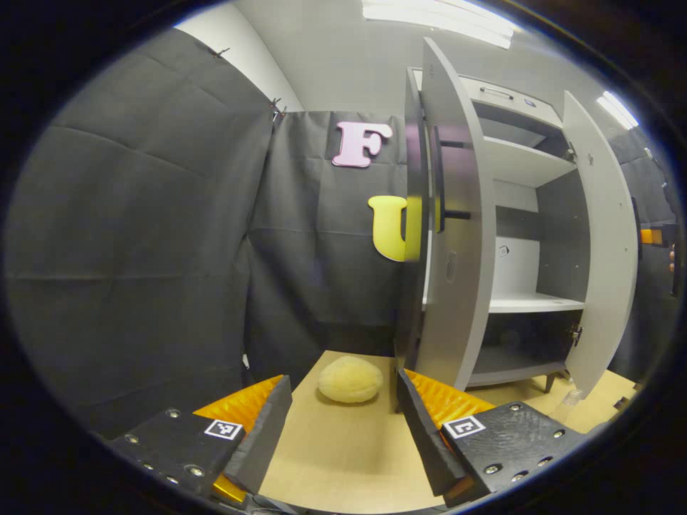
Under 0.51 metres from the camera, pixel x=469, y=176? yes
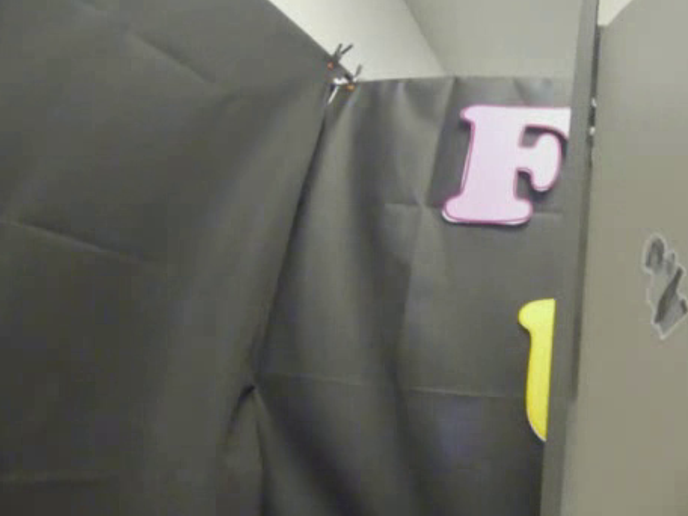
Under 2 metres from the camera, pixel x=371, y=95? yes
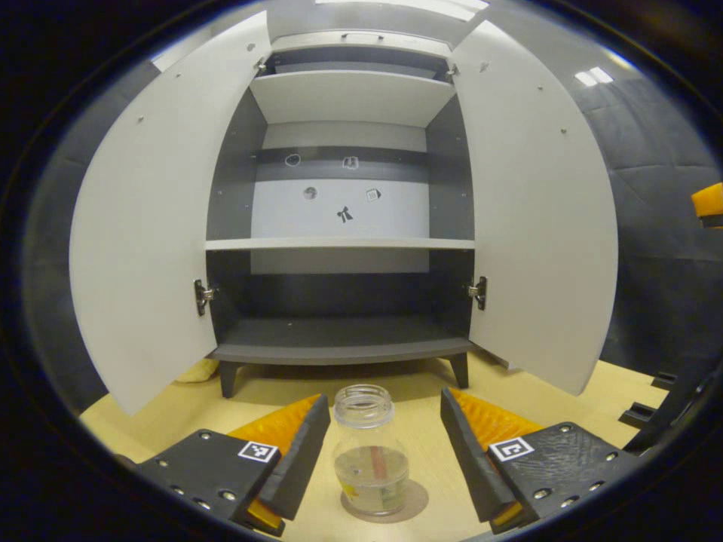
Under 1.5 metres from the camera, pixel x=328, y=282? yes
